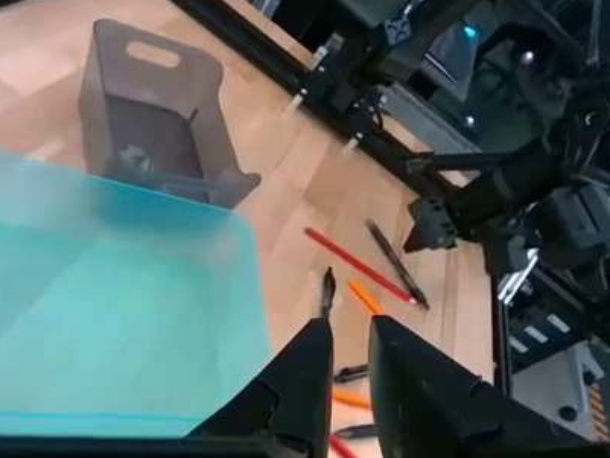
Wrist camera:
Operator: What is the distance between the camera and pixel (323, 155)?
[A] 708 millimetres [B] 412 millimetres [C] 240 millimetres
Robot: [A]
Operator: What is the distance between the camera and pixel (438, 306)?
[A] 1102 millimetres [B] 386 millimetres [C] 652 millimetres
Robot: [C]
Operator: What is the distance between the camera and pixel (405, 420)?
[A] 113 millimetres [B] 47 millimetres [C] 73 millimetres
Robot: [C]
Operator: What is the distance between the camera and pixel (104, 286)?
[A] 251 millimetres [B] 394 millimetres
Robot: [B]
